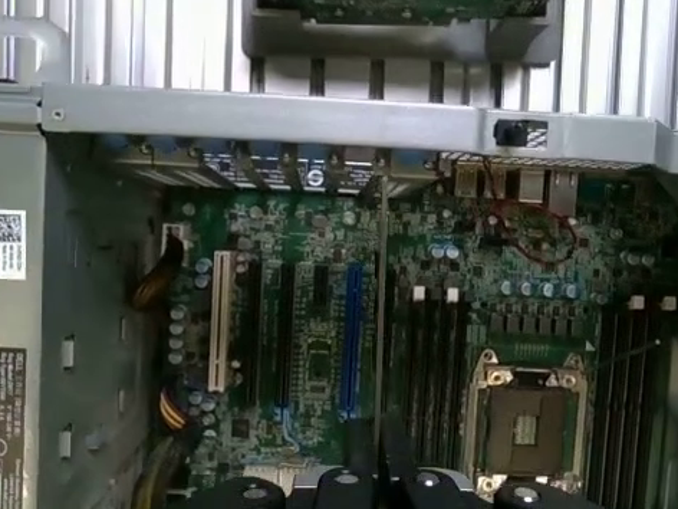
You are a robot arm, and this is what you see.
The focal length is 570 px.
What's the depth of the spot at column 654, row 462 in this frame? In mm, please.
Estimated at 366 mm.
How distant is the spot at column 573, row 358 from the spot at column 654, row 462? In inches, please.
It's about 3.5 in.
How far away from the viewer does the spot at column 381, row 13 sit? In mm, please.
About 341 mm from the camera.
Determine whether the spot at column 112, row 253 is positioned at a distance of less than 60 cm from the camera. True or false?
True.
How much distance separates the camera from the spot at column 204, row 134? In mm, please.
Its depth is about 203 mm.
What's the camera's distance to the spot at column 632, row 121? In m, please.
Looks like 0.209 m.
